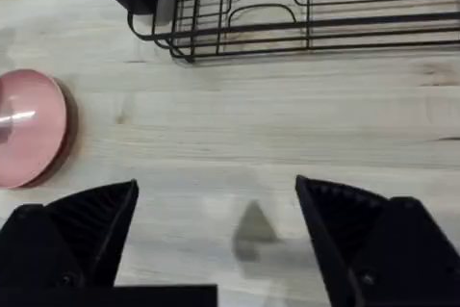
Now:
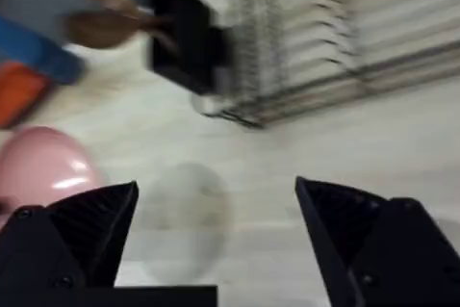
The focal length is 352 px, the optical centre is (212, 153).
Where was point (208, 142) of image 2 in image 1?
[134, 69]
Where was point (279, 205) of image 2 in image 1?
[203, 148]
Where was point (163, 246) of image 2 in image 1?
[66, 176]
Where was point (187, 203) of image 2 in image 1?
[101, 132]
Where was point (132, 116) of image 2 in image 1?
[43, 21]
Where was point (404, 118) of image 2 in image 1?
[338, 81]
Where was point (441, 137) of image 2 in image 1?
[366, 104]
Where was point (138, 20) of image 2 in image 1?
out of view
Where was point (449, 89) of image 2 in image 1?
[383, 60]
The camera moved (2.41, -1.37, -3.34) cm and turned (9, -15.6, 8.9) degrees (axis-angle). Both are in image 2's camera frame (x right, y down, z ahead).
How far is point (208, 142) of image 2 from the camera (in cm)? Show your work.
Match in image 1: (134, 69)
Lens distortion: small
Corrected for the turn = (134, 69) rotated by (-9, 15.6, -8.9) degrees = (224, 132)
Disparity in x = 224 - 208 = 16 px
Pixels from centre = 224 - 212 = 12 px
Depth = (focal length * move right - pixels from centre * move ahead) / disparity = (352 * 2.41 - 12 * (-3.34)) / 16 = (848.32 - (-40.08)) / 16 = 888.4 / 16 = 55.5 cm
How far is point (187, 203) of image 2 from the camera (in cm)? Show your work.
Match in image 1: (101, 132)
Lens distortion: small
Corrected for the turn = (101, 132) rotated by (-9, 15.6, -8.9) degrees = (202, 197)
Disparity in x = 202 - 187 = 15 px
Pixels from centre = 202 - 212 = -10 px
Depth = (focal length * move right - pixels from centre * move ahead) / disparity = (352 * 2.41 - (-10) * (-3.34)) / 15 = (848.32 - 33.4) / 15 = 814.92 / 15 = 54.3 cm
